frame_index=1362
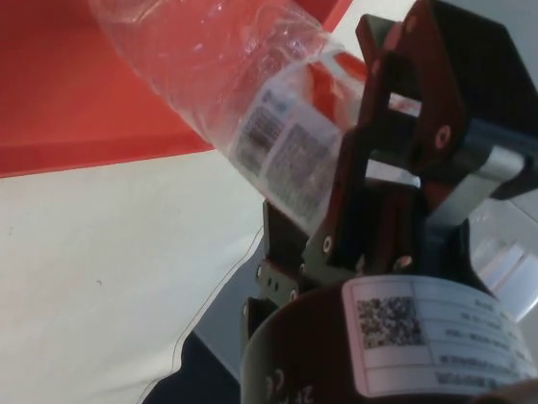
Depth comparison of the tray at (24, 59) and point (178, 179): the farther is point (178, 179).
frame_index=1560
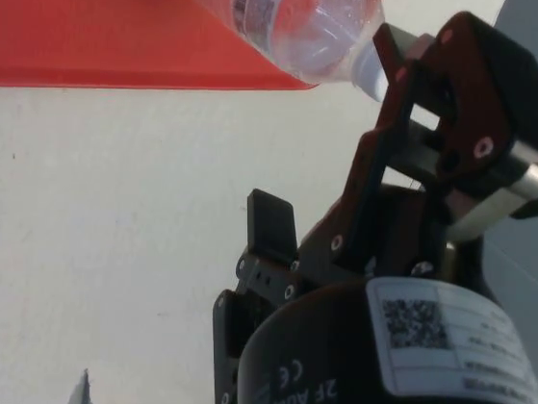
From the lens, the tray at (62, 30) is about 42.7 centimeters away.
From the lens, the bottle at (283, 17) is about 32.7 centimeters away.
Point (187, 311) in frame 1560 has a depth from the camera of 70.6 centimeters.
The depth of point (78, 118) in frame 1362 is 32.1 centimeters.
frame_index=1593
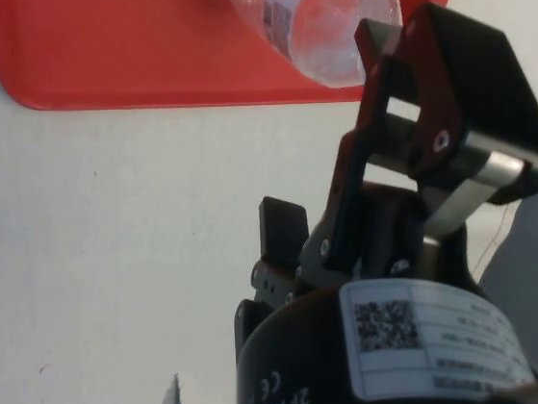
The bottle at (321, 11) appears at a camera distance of 33.4 centimeters.
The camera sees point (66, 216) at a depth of 53.6 centimeters.
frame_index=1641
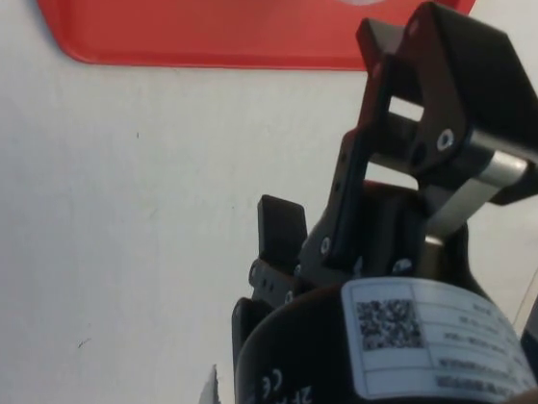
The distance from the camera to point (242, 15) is 51.3 centimeters.
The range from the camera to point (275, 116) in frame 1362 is 21.7 centimeters.
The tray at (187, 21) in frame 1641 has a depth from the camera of 50.3 centimeters.
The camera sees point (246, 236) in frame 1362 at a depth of 69.3 centimeters.
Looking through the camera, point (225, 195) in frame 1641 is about 59.3 centimeters away.
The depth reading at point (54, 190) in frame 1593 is 51.7 centimeters.
